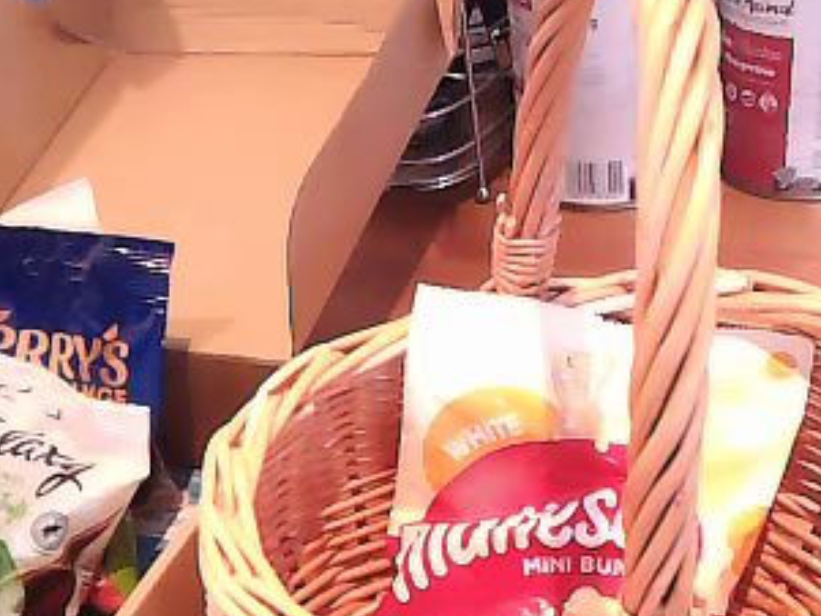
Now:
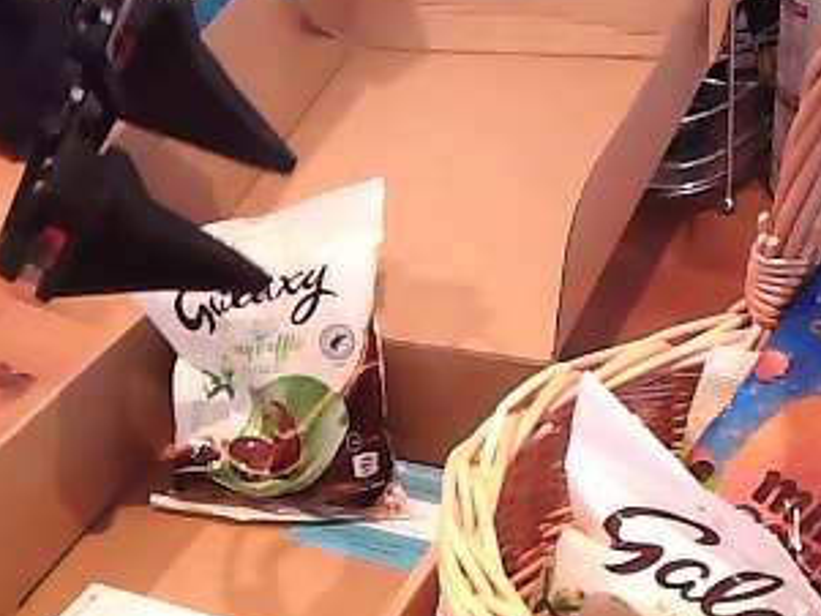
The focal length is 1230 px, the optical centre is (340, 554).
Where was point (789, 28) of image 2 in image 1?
[518, 20]
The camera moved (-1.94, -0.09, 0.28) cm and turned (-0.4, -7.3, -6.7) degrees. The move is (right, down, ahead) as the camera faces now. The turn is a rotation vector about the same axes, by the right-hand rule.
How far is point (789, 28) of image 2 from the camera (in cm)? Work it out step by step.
Match in image 1: (518, 20)
Lens distortion: small
Without the rotation = (518, 20) rotated by (0.4, 7.3, 6.7) degrees = (747, 28)
Shift in x = 747 - 789 = -42 px
Pixels from centre = 747 - 340 = 407 px
Depth = (focal length · move right - pixels from centre · move ahead) / shift = (1230 · (-1.94) - 407 · 0.28) / (-42) = (-2386.2 - 113.96) / (-42) = -2500.16 / (-42) = 59.5 cm
